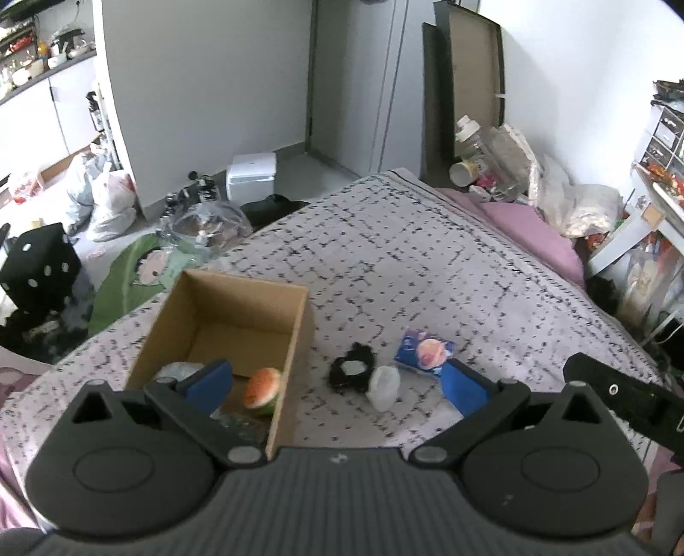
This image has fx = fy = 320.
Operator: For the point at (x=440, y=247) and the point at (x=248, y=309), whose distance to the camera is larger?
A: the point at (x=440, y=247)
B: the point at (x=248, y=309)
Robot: A
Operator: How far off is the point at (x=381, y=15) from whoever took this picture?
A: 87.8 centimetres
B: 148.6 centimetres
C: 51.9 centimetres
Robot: A
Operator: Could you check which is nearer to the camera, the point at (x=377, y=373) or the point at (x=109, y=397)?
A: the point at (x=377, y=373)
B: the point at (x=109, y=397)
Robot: B
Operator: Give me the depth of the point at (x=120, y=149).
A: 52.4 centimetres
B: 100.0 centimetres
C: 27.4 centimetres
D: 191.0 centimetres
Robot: B
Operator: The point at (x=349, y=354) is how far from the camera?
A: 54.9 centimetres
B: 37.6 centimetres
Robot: B
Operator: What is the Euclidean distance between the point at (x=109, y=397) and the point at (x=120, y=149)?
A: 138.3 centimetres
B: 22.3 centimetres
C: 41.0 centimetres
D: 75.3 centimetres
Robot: A
